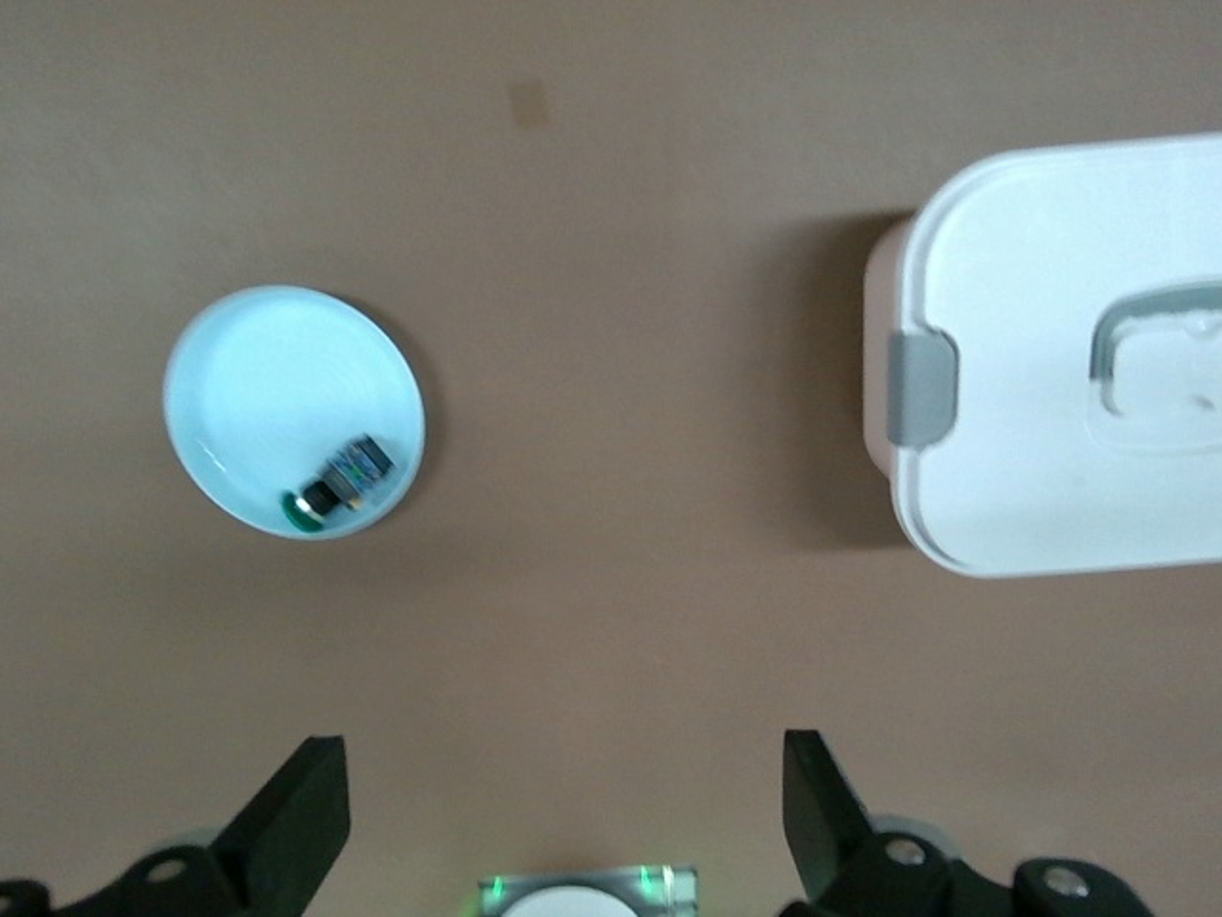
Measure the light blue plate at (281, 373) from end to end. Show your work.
Real size ≈ 18.9 cm
Edges: (198, 317), (390, 509)
Apparent size = √((390 − 198)² + (509 − 317)²) = 272 px
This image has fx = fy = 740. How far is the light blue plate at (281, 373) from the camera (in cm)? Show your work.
Depth = focal length × real size ÷ apparent size = 740 × 18.9 ÷ 272 = 51.4 cm
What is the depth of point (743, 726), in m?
0.631
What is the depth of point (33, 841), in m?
0.644
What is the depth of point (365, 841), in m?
0.653
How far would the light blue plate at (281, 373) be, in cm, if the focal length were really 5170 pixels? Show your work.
Depth = focal length × real size ÷ apparent size = 5170 × 18.9 ÷ 272 = 359.2 cm
